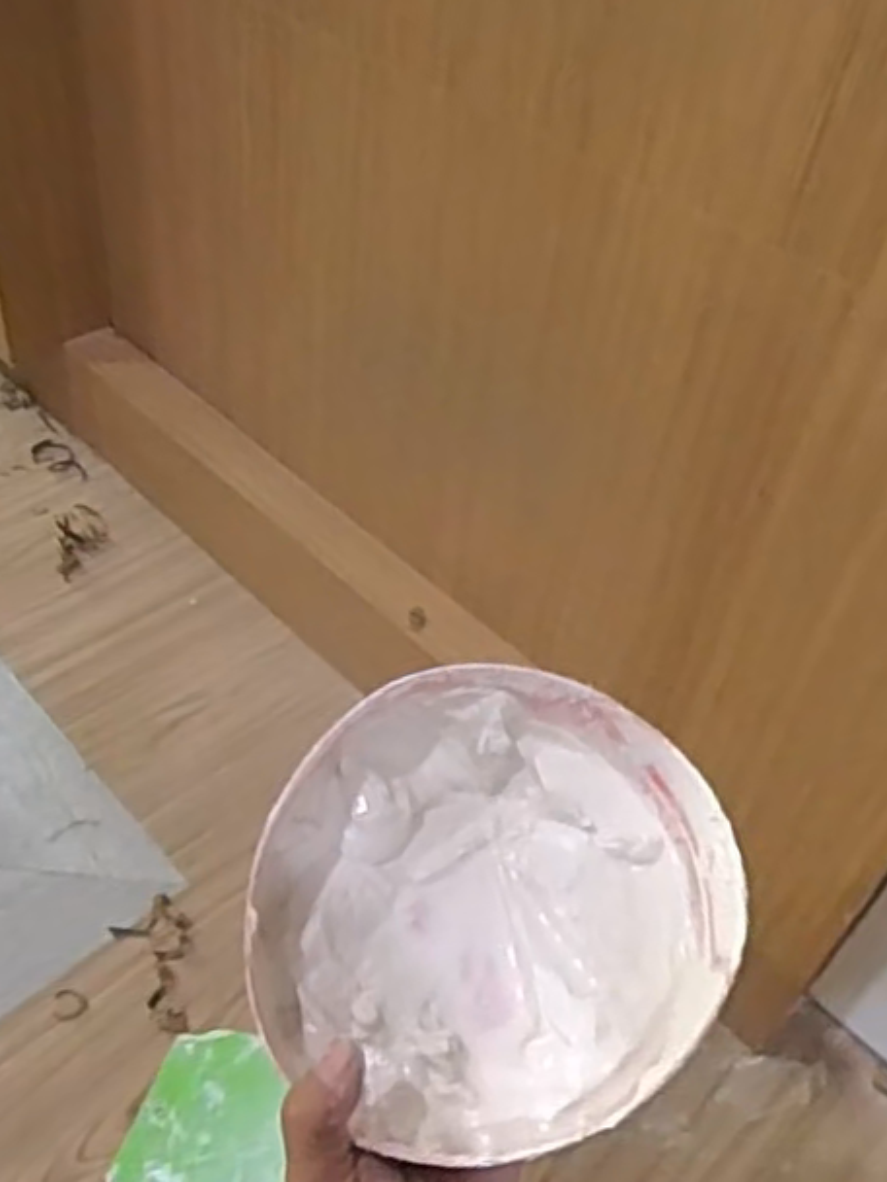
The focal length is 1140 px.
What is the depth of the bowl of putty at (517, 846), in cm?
51.6
